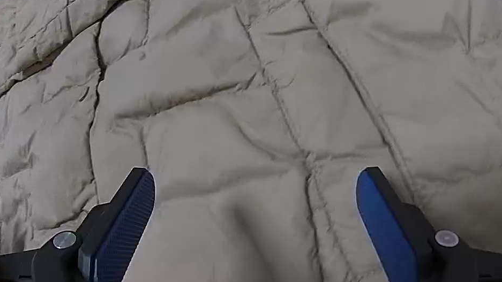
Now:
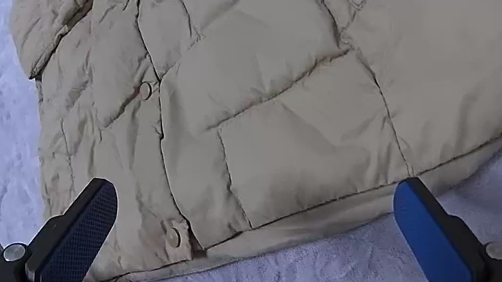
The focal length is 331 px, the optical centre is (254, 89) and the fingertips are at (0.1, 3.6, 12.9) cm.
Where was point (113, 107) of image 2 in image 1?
[47, 217]
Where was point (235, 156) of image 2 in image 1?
out of view
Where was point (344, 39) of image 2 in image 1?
out of view
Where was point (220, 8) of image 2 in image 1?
[188, 189]
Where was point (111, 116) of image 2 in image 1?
[45, 224]
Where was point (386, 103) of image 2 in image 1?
out of view
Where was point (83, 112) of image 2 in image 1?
[19, 192]
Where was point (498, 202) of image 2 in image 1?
out of view
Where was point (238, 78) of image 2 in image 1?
out of view
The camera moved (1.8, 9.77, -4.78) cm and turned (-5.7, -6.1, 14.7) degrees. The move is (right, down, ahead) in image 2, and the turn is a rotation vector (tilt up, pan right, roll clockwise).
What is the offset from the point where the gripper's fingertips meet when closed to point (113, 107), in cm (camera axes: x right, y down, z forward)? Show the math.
Same point in image 1: (47, 217)
Lens distortion: too large to triangulate
Depth ~ 28.2 cm
Right of the camera ~ -12.8 cm
Down from the camera ~ 1.6 cm
Offset = (right, down, depth) - fingertips = (-12.8, 1.6, 28.2) - (0.1, 3.6, 12.9) = (-12.9, -2.0, 15.3) cm
Would the fingertips close on that exact spot? no
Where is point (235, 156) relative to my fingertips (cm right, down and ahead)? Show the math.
Same point in image 1: out of view, so can't triangulate
Depth ~ 19.3 cm
Right of the camera = (x - centre x) * depth / focal length = (235 - 254) * 19.3 / 331 = -1.1 cm
Down from the camera = (y - centre y) * depth / focal length = (156 - 89) * 19.3 / 331 = 3.9 cm
Offset = (right, down, depth) - fingertips = (-1.1, 3.9, 19.3) - (0.1, 3.6, 12.9) = (-1.2, 0.3, 6.4) cm
Would the fingertips close on that exact spot? no
